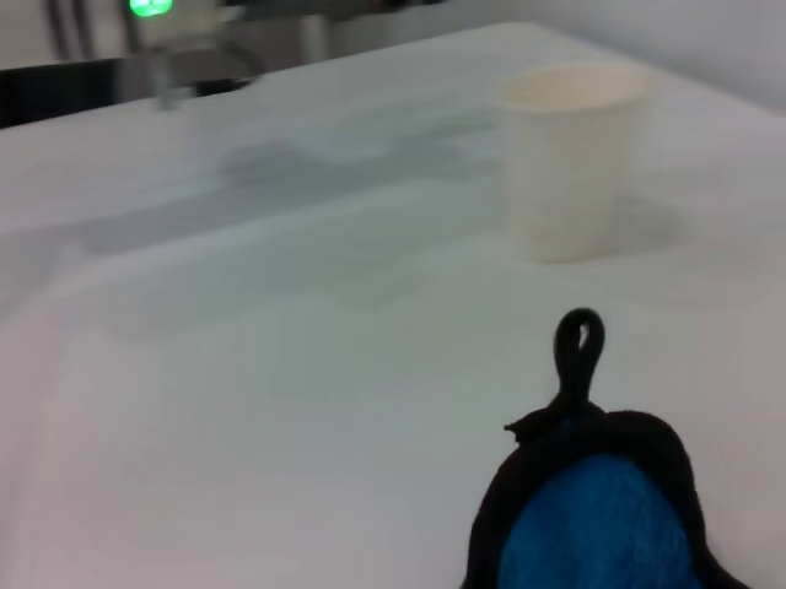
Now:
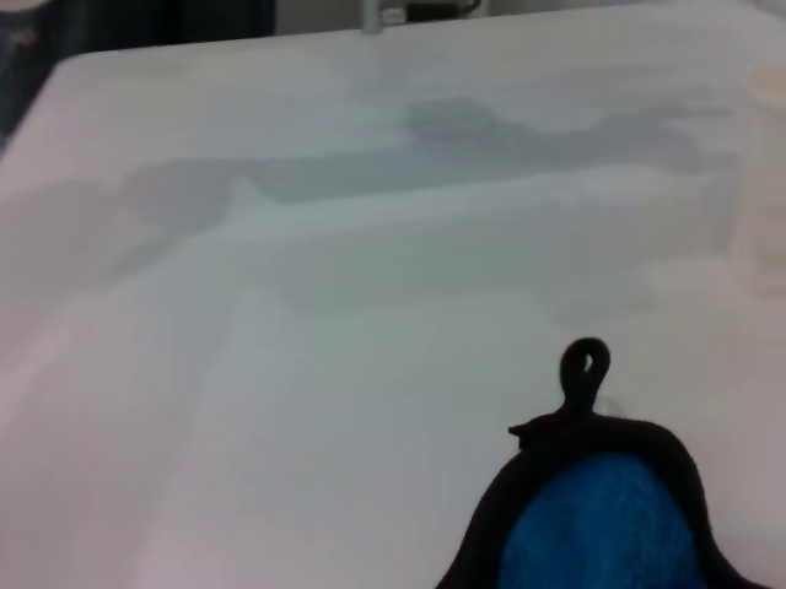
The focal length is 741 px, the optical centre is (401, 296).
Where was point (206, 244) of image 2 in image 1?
[32, 302]
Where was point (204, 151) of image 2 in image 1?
[23, 222]
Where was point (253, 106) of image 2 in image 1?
[69, 176]
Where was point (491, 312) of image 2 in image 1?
[294, 315]
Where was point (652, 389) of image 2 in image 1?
[423, 350]
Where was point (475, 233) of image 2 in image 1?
[280, 255]
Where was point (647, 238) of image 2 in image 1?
[421, 237]
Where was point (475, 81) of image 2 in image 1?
[277, 129]
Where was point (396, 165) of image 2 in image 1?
[207, 208]
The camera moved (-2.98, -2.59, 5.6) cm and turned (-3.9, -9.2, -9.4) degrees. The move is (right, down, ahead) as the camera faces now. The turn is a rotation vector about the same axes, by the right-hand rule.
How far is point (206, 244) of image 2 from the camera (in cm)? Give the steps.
In image 1: (32, 302)
Lens distortion: small
Corrected for the turn = (32, 302) rotated by (3.9, 9.2, 9.4) degrees = (177, 205)
Parallax in y = 205 − 244 = -39 px
Pixels from centre = 205 − 296 = -91 px
Depth = (focal length × move down − pixels from centre × move ahead) / parallax = (741 × (-2.59) − (-91) × 5.6) / (-39) = (-1919.19 − (-509.6)) / (-39) = -1409.59 / (-39) = 36.1 cm
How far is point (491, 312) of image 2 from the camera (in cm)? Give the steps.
In image 1: (294, 315)
Lens distortion: small
Corrected for the turn = (294, 315) rotated by (3.9, 9.2, 9.4) degrees = (416, 257)
Parallax in x = 416 − 491 = -75 px
Pixels from centre = 416 − 401 = 15 px
Depth = (focal length × move right − pixels from centre × move ahead) / parallax = (741 × (-2.98) − 15 × 5.6) / (-75) = (-2208.18 − 84) / (-75) = -2292.18 / (-75) = 30.6 cm
